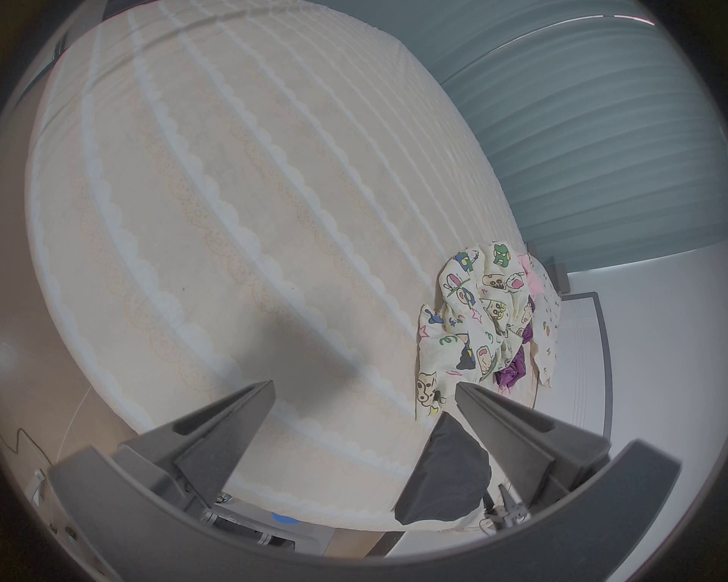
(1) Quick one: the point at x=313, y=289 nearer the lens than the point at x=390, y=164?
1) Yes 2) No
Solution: 1)
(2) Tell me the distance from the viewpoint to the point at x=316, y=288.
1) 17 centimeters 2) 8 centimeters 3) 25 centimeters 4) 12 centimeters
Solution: 1)
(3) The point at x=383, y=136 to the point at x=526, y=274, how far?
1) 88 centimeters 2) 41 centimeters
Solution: 2)
